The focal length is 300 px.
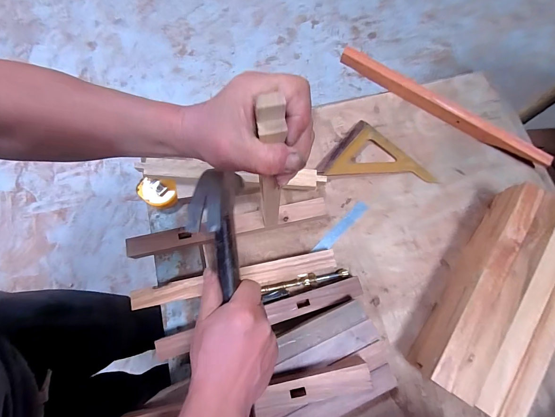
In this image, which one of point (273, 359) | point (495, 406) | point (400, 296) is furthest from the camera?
point (400, 296)

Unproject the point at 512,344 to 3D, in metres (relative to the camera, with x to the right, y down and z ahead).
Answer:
(0.312, 0.180, 0.395)

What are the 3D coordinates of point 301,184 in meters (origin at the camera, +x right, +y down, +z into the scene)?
(0.040, -0.040, 0.487)

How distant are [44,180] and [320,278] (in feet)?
4.573

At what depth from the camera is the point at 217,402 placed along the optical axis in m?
0.255

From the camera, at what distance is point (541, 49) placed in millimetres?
1582

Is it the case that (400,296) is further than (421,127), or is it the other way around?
(421,127)

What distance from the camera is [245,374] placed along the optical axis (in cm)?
27.3

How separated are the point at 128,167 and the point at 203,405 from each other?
127.3cm

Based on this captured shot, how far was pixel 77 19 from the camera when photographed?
1.528 metres

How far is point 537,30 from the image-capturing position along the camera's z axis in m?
1.593

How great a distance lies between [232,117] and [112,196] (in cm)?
126.4

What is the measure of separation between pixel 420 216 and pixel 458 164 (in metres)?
0.131

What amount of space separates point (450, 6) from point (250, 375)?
6.368ft

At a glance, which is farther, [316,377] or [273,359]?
[316,377]

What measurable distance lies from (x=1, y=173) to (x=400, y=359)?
1.693 m

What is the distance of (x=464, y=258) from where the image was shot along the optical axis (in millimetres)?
482

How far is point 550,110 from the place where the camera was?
1.444 m

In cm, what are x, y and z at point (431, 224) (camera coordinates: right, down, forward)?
(27.3, 2.8, 52.6)

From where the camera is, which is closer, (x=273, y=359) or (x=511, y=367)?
(x=273, y=359)

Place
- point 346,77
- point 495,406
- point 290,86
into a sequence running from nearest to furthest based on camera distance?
point 290,86 → point 495,406 → point 346,77

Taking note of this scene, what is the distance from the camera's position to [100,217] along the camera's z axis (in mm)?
1259

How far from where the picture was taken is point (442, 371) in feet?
1.273
